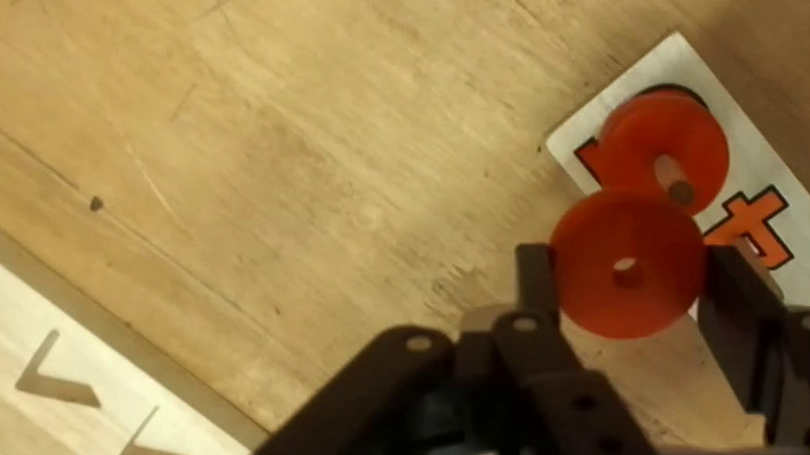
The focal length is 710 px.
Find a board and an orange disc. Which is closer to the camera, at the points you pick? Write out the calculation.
Board: at (762, 210), depth ≈ 23.4 cm
Orange disc: at (628, 246), depth ≈ 16.5 cm
Comparison: 16.5 < 23.4
Closer: orange disc
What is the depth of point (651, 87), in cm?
22.8
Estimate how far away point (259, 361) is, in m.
0.276
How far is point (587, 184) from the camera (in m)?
0.241
